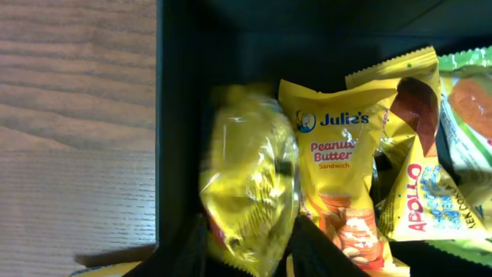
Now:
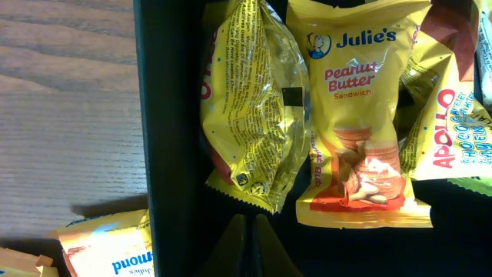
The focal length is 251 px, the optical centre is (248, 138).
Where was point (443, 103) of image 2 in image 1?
[412, 175]
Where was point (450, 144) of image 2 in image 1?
[421, 210]
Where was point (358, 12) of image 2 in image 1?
[338, 96]
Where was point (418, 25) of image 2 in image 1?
[387, 108]
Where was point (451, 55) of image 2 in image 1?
[415, 135]
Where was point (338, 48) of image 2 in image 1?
[322, 126]
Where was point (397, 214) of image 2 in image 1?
[379, 273]
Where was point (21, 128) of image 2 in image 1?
[38, 181]
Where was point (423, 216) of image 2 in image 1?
[403, 275]
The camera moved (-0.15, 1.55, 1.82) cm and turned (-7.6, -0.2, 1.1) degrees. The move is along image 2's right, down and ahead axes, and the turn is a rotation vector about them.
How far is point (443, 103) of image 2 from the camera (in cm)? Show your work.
In image 1: (412, 175)
Lens distortion: small
Without the rotation = (412, 175) rotated by (7.6, 0.2, -1.1) degrees = (412, 138)
Shift in y = 138 − 103 = 35 px
Pixels from centre = 138 − 138 = 0 px
Depth = (focal length × move down − pixels from centre × move ahead) / shift = (251 × 1.55 − 0 × 1.82) / 35 = (389.05 − 0) / 35 = 389.05 / 35 = 11.1 cm
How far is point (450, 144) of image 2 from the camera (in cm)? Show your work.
In image 1: (421, 210)
Lens distortion: small
Without the rotation = (421, 210) rotated by (7.6, 0.2, -1.1) degrees = (419, 172)
Shift in x = 419 − 450 = -31 px
Pixels from centre = 419 − 248 = 171 px
Depth = (focal length × move right − pixels from centre × move ahead) / shift = (251 × (-0.15) − 171 × 1.82) / (-31) = (-37.65 − 311.22) / (-31) = -348.87 / (-31) = 11.3 cm
